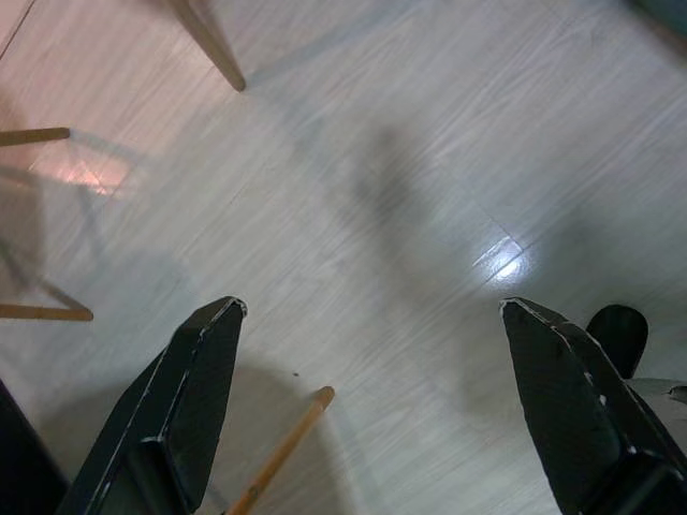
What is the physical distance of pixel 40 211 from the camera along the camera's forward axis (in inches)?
35.12

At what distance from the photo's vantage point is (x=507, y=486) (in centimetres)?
60.1

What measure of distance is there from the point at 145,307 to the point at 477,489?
627 millimetres

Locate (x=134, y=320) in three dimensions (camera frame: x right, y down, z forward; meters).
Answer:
(-0.392, 0.118, 0.808)

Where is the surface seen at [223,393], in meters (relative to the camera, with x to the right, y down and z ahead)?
(-0.027, 0.030, 0.097)

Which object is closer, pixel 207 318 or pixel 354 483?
pixel 207 318

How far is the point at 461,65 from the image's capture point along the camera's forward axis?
24.47 inches

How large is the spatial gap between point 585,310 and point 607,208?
0.14m

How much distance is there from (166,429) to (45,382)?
3.419 feet

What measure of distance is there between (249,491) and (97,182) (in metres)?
0.62

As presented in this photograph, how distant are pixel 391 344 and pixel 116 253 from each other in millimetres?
546

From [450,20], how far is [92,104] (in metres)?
0.68

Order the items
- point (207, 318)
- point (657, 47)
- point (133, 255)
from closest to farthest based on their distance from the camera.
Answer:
point (207, 318) → point (657, 47) → point (133, 255)

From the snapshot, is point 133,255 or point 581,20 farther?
point 133,255

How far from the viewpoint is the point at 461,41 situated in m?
0.62

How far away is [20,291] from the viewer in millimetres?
912

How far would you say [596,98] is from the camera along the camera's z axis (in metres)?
0.57

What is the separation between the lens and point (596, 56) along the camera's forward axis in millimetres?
572

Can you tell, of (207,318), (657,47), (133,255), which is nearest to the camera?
(207,318)

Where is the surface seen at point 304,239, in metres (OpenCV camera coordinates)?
(-0.067, -0.026, 0.696)

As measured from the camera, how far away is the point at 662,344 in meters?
0.55

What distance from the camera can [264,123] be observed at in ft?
2.35
